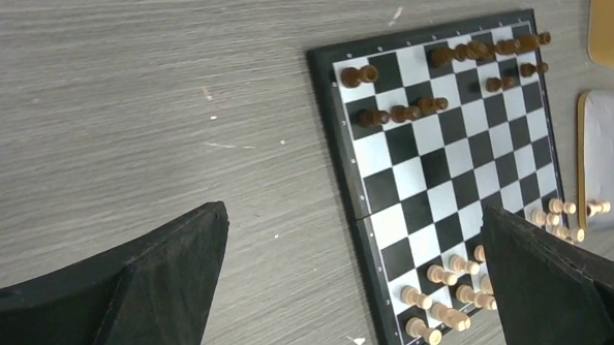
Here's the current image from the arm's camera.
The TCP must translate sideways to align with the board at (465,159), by 0.106 meters to the right.
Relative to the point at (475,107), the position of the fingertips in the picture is lower.
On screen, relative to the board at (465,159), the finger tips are lower.
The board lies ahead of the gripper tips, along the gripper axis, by 0.197 meters.
